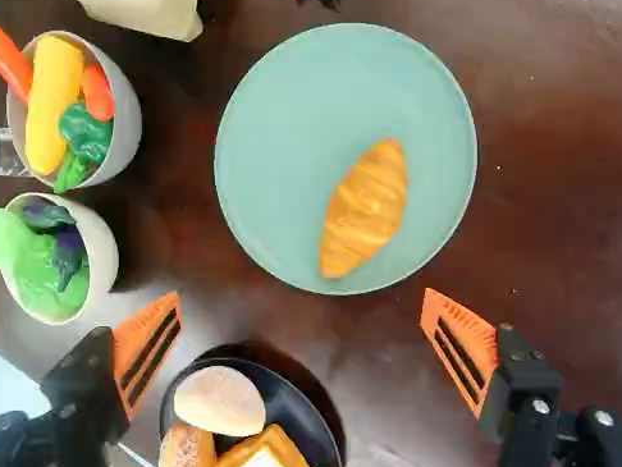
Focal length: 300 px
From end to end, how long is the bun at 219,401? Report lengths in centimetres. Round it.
Roughly 11 centimetres.

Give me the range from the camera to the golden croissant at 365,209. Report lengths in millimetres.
Roughly 268 millimetres.

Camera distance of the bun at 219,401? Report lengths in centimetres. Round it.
Roughly 34 centimetres.

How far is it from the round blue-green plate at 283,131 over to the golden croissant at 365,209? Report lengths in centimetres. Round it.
Roughly 12 centimetres.

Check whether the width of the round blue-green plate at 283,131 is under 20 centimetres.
Nope.

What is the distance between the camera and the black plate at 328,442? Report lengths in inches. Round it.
Roughly 14 inches.

